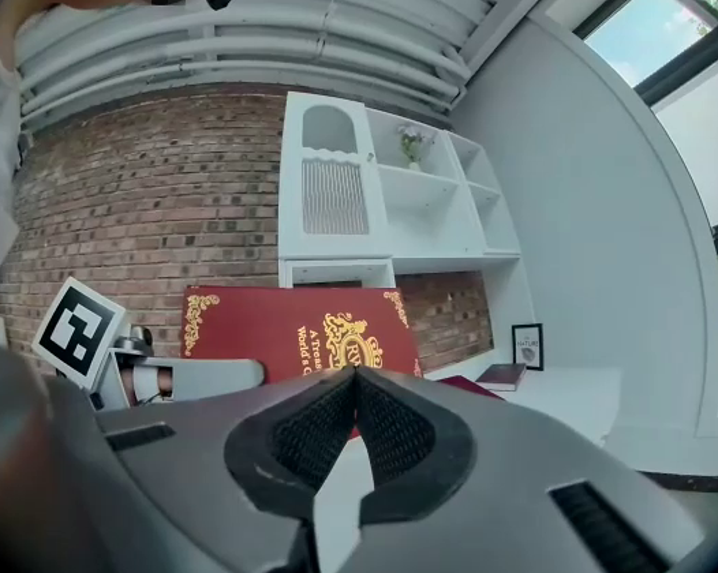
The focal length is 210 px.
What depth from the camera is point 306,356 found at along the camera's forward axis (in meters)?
0.198

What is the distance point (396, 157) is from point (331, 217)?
62.0 centimetres

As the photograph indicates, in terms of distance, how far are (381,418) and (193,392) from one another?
13.5cm

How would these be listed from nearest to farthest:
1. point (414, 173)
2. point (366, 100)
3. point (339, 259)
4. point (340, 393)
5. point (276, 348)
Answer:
point (340, 393) < point (276, 348) < point (339, 259) < point (414, 173) < point (366, 100)

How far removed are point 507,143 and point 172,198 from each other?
1740 millimetres

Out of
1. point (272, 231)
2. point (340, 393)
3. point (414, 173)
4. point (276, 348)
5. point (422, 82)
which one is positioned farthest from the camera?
point (422, 82)

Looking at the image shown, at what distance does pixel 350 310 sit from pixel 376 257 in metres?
0.324

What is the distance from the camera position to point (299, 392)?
0.082 metres

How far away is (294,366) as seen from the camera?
0.616ft

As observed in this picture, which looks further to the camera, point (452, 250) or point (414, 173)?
point (452, 250)

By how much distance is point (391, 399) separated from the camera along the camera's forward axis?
0.264ft

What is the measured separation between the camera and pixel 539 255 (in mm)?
737

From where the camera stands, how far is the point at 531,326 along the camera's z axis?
0.759 metres

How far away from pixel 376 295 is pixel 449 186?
0.741m

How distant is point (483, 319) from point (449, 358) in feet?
1.060

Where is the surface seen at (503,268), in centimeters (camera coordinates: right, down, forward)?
(71.0, -7.8, 89.6)

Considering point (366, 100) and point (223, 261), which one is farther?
point (366, 100)

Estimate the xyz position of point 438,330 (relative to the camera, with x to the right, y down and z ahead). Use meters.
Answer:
(0.376, 0.214, 0.940)

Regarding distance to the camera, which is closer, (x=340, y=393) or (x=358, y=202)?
(x=340, y=393)

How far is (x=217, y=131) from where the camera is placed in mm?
747

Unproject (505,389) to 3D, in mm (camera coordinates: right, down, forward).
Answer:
(523, 380, 620)

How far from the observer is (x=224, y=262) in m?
0.697

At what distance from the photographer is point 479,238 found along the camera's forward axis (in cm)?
71.3
